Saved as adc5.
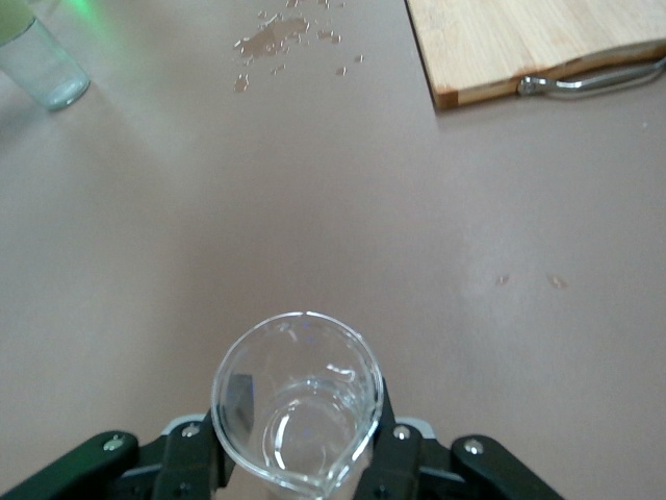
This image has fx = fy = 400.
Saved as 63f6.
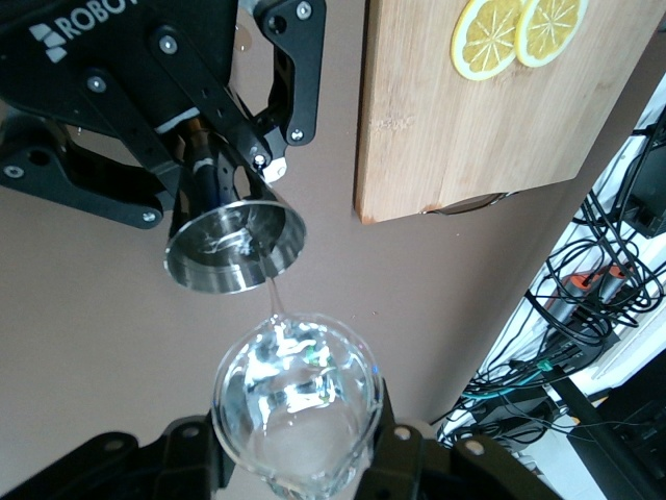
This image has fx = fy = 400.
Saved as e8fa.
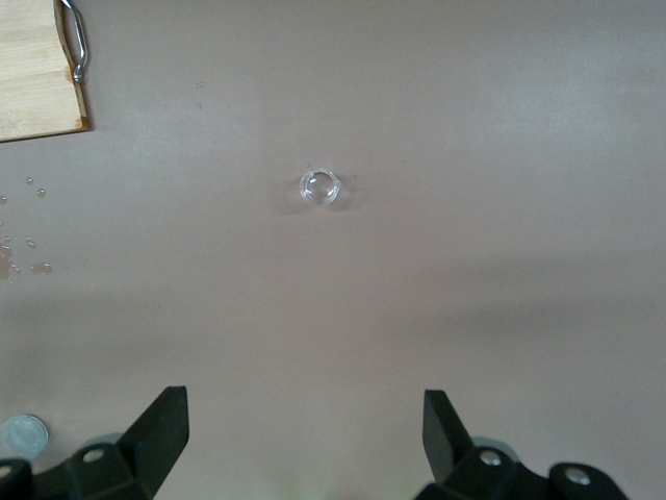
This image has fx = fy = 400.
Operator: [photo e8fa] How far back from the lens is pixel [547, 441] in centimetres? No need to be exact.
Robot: About 63 centimetres.
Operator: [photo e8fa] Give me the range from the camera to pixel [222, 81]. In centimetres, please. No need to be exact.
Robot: 54 centimetres.
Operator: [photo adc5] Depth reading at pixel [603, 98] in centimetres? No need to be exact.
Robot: I'd say 28 centimetres.
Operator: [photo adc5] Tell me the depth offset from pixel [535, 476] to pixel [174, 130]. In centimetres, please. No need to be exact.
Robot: Just about 31 centimetres.
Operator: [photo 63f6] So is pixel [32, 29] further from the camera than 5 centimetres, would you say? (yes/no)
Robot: yes
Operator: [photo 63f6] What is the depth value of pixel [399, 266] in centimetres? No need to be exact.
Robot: I'd estimate 43 centimetres.
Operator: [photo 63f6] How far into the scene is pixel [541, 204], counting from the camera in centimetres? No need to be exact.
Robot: Maybe 45 centimetres.
